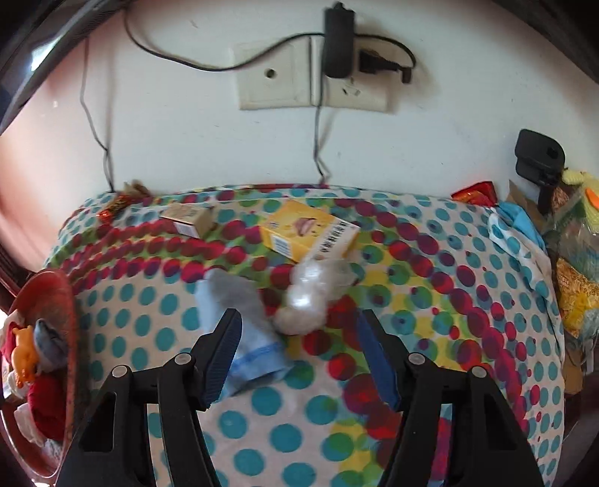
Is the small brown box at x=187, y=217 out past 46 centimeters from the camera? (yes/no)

No.

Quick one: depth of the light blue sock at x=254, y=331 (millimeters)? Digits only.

148

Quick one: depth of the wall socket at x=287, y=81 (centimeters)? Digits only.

19.5

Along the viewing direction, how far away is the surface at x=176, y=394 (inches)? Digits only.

2.1

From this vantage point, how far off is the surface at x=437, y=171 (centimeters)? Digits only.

26.5

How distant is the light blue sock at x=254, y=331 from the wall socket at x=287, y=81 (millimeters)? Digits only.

241

